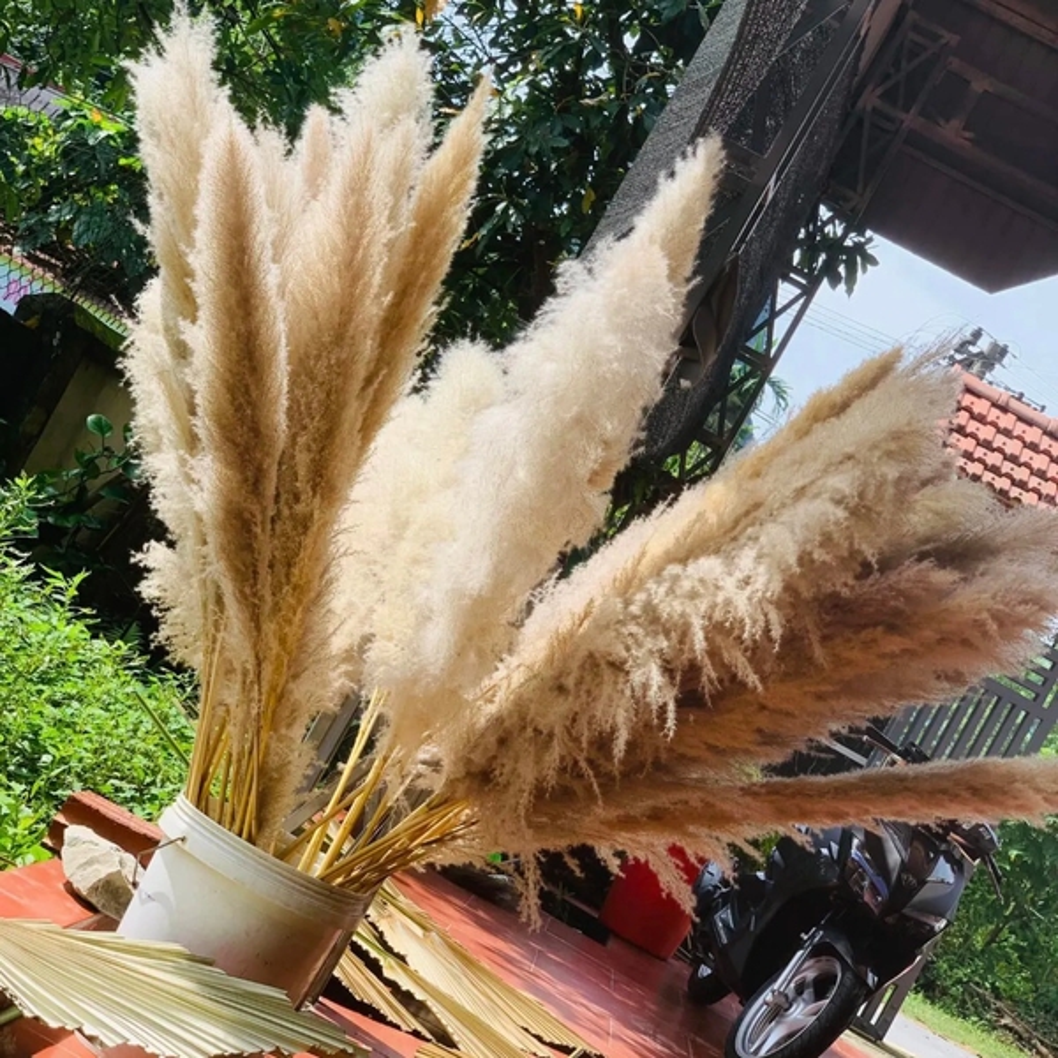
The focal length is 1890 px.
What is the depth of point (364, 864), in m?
2.48
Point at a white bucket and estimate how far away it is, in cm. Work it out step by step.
Pixel: (242, 907)
Edge pixels: (150, 864), (341, 954)
Size in the image = √((341 − 150)² + (954 − 864)²) = 211 px
Physical size ≈ 26.2 cm
Distance from the camera = focal length × physical size ÷ size in the image = 1890 × 26.2 ÷ 211 = 234.7 cm
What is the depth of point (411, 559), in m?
2.53
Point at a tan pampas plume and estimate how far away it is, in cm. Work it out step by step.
Pixel: (547, 454)
Edge pixels: (394, 734), (711, 141)
Size in the image = √((711 − 394)² + (734 − 141)²) = 672 px
Physical size ≈ 80.6 cm
Distance from the camera = focal length × physical size ÷ size in the image = 1890 × 80.6 ÷ 672 = 226.7 cm
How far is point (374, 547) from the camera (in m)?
2.60
